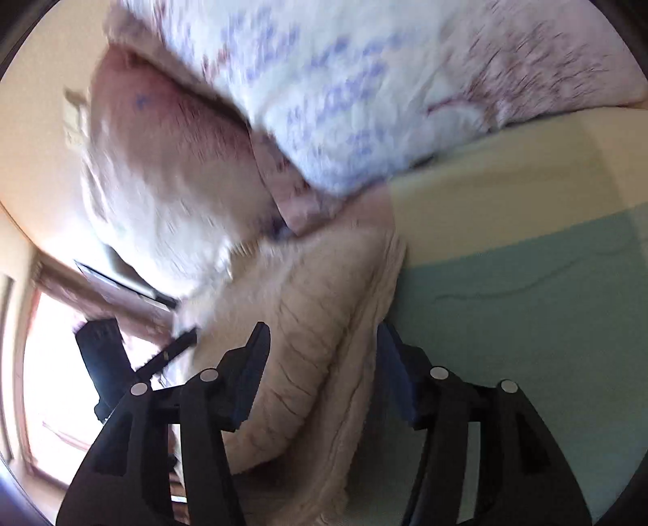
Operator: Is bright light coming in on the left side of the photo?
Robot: Yes, bright light is coming in on the left side.
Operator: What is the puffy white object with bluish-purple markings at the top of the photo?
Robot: A pillow
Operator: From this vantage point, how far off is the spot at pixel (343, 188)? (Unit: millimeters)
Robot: 233
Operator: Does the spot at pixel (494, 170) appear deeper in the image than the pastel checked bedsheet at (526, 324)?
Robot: Yes.
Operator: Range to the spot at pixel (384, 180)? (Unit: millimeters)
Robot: 206
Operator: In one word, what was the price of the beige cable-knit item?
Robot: Unknown; the photo can't show its price.
